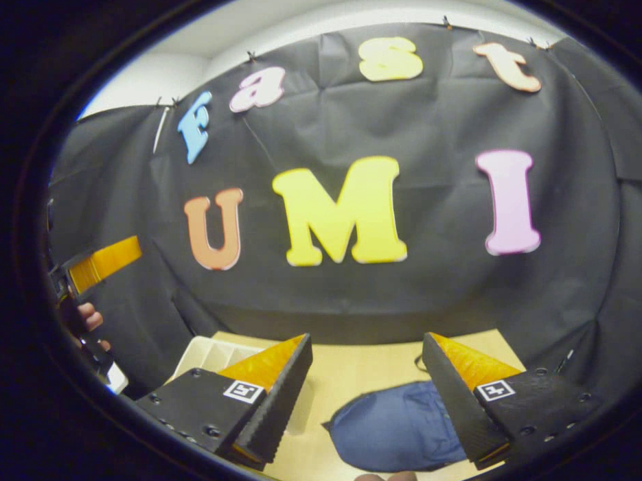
**Question:** Checking: how far is the schoolbag at 394,427 from my camera right now? Roughly is fine. Spell it out.
**Answer:** Three hundred ten millimetres.

**Question:** Out of pixel 429,232 and pixel 385,352, which is closer in?
**Answer:** Pixel 429,232.

**Question:** does the table at 360,369 exceed 800 millimetres in distance from the camera
True or false?
**Answer:** False.

**Question:** Checking: how far is pixel 327,283 from my camera right now? Roughly is fine. Spell it out.
**Answer:** Six hundred fifty-four millimetres.

